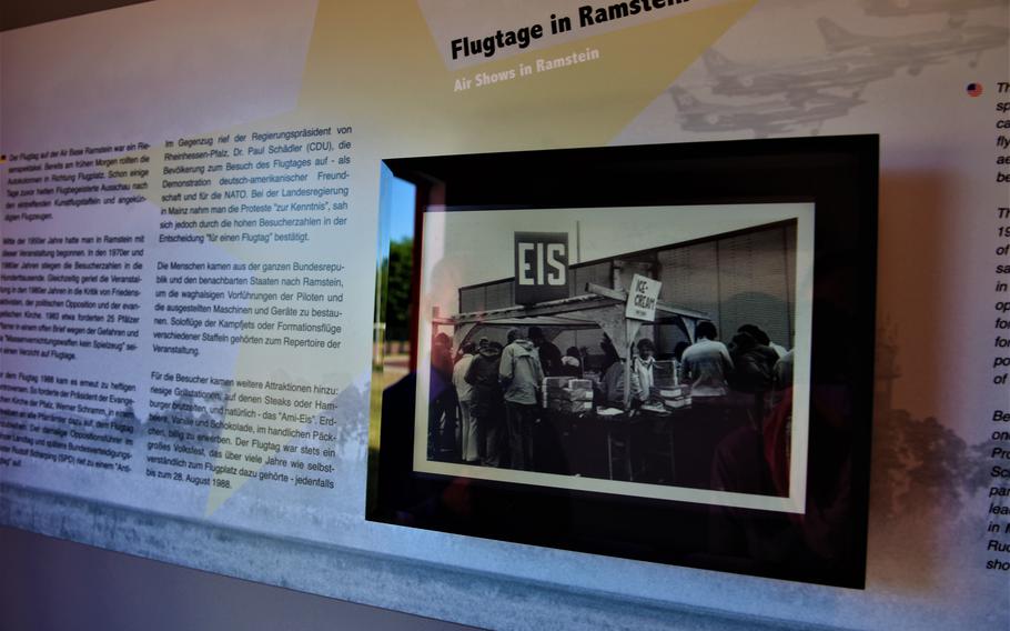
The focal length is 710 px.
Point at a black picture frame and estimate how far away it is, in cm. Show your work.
Location: (655, 518)
Endpoints: (371, 460), (872, 287)
Size in pixels = √((872 − 371)² + (460 − 287)²) = 530 px
Actual size ≈ 50.0 cm
Distance from the camera = focal length × actual size / size in pixels = 710 × 50.0 / 530 = 67.0 cm
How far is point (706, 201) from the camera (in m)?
0.681
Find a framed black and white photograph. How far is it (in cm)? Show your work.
Location: (635, 350)
Endpoints: (377, 341), (870, 363)
Size in pixels = √((870 − 377)² + (363 − 341)²) = 493 px
Actual size ≈ 48.0 cm
Distance from the camera = focal length × actual size / size in pixels = 710 × 48.0 / 493 = 69.1 cm
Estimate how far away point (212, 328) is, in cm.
91.5
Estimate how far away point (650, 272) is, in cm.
69.4
